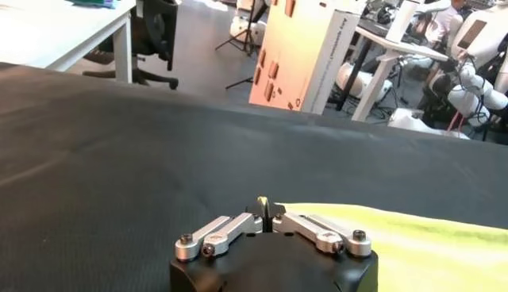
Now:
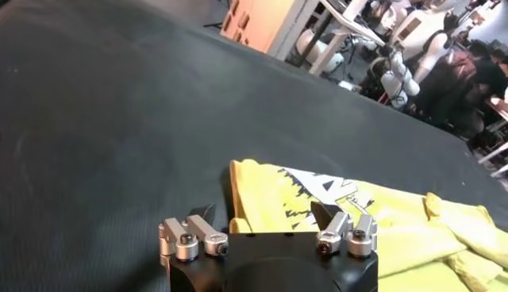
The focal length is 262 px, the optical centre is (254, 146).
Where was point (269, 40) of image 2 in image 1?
[304, 85]
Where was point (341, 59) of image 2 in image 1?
[389, 84]
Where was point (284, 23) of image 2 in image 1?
[318, 63]
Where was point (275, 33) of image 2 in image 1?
[309, 76]
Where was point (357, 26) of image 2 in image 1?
[407, 46]
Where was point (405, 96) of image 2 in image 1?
[487, 111]
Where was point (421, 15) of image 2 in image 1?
[483, 15]
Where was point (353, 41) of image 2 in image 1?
[401, 63]
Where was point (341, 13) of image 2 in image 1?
[384, 37]
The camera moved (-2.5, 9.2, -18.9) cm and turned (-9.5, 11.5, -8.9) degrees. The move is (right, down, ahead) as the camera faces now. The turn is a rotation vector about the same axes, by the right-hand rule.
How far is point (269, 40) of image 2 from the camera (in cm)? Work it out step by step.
Match in image 1: (304, 85)
Lens distortion: small
Without the rotation = (304, 85) rotated by (9.5, -11.5, 8.9) degrees = (265, 44)
Parallax in x = 265 - 269 = -4 px, too small to triangulate
Depth by eye ≈ 122.3 cm
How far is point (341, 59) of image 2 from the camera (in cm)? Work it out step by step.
Match in image 1: (389, 84)
Lens distortion: small
Without the rotation = (389, 84) rotated by (9.5, -11.5, 8.9) degrees = (343, 61)
Parallax in x = 343 - 341 = 2 px, too small to triangulate
Depth by eye ≈ 298.1 cm
